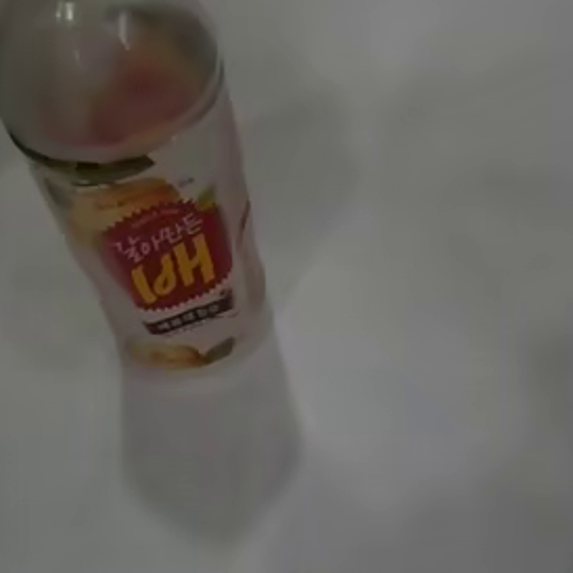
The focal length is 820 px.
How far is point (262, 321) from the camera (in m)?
0.347
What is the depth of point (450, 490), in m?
0.312
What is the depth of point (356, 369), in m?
0.341
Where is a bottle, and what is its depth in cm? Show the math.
Position in the image: (120, 99)
Opposite edges: (17, 144), (215, 45)
Apparent size = sqrt((215 - 17)^2 + (144 - 45)^2) = 221 px
Real size ≈ 6.2 cm
Distance from the camera = focal length * real size / apparent size = 820 * 6.2 / 221 = 23.0 cm
